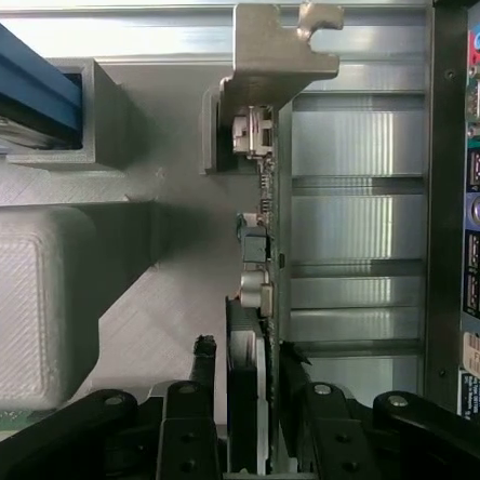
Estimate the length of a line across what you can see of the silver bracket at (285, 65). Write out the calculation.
Physical span ≈ 1.9 cm
Edges: (233, 63), (338, 69)
Span in the image = √((338 − 233)² + (69 − 63)²) = 105 px
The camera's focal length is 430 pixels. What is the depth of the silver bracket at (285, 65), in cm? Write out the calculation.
Distance from the camera = focal length × physical span ÷ span in the image = 430 × 1.9 ÷ 105 = 7.8 cm
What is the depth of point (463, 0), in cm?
17.5
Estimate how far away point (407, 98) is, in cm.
20.1
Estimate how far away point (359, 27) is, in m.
0.199
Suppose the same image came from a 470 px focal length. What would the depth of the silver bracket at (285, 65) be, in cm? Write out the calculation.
Distance from the camera = focal length × physical span ÷ span in the image = 470 × 1.9 ÷ 105 = 8.5 cm
